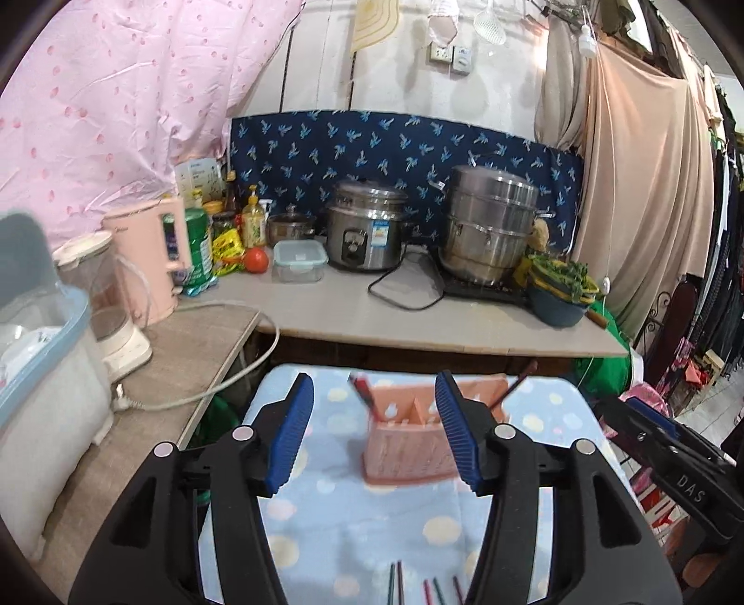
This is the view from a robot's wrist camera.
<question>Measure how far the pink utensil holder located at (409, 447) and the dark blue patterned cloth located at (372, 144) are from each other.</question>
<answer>Looks like 96.3 cm.</answer>
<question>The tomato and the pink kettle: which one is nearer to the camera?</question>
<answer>That's the pink kettle.</answer>
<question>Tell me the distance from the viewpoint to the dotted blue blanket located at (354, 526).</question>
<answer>27.5 cm from the camera.</answer>
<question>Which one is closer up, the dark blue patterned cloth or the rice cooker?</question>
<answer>The rice cooker is closer.</answer>
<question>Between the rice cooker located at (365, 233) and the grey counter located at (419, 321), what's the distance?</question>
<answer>About 29.6 cm.</answer>
